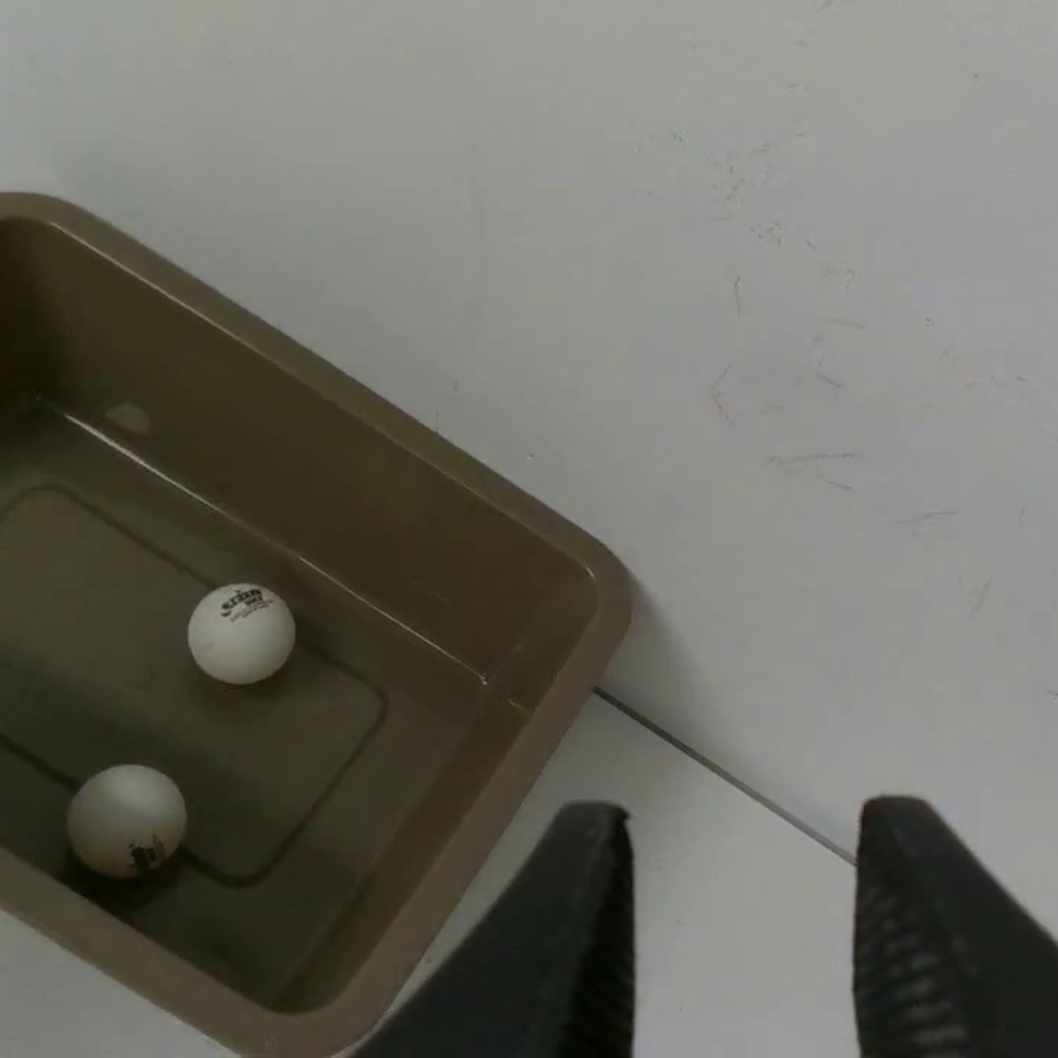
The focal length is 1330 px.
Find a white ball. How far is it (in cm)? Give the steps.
Pixel: (241, 629)
Edge pixels: (188, 634), (294, 634)
Span in the image = 294 - 188 = 106 px
Physical span ≈ 3.9 cm
Distance from the camera = focal length · physical span / span in the image = 1330 · 3.9 / 106 = 48.9 cm
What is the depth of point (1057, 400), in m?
0.388
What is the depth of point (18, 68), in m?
0.491
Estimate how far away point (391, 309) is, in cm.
49.0
